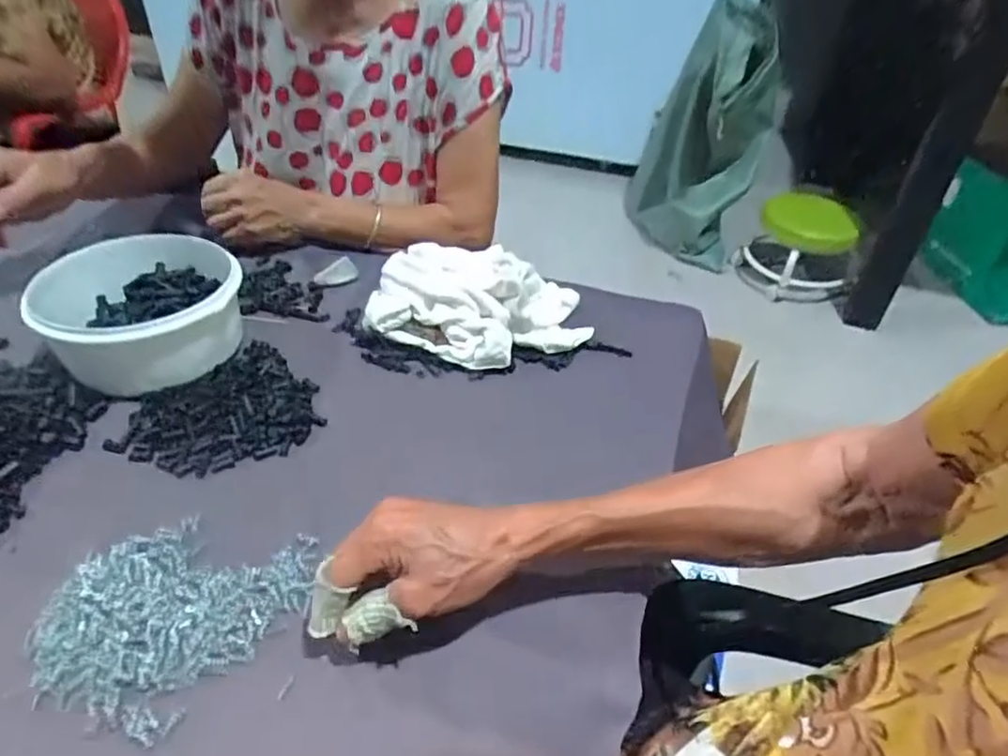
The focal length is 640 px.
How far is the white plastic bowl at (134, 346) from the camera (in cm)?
55.2
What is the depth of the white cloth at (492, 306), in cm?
60.3
